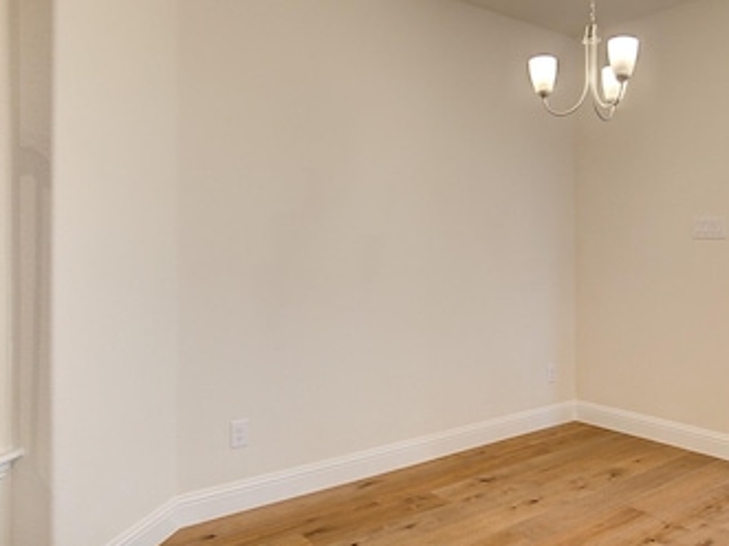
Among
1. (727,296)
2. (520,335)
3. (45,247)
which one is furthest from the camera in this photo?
(520,335)

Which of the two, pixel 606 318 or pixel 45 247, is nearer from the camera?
pixel 45 247

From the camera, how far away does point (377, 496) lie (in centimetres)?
306

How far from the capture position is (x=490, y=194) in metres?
3.64

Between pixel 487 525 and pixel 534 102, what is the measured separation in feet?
8.30

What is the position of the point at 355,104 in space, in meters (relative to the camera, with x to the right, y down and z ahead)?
(-0.02, -0.87, 3.16)

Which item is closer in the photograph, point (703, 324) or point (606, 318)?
point (703, 324)

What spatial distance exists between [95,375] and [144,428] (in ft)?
1.18

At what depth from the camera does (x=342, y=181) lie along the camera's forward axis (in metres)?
3.14

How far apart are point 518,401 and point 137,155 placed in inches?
101

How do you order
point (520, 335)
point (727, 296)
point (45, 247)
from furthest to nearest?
point (520, 335), point (727, 296), point (45, 247)

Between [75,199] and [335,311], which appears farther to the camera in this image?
[335,311]

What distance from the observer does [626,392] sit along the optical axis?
12.2ft

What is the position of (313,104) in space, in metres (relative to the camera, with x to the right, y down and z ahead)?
(-0.22, -0.83, 3.05)

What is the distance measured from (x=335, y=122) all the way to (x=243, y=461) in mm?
1661

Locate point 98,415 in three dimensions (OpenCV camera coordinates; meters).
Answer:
(-0.90, 0.49, 2.43)

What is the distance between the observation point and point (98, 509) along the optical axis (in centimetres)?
244

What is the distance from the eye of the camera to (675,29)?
10.8 feet

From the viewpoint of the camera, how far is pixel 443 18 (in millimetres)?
3417

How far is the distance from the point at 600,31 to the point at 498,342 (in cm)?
220

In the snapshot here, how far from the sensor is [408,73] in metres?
3.32

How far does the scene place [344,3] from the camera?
3122 mm

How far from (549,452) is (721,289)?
1374 mm
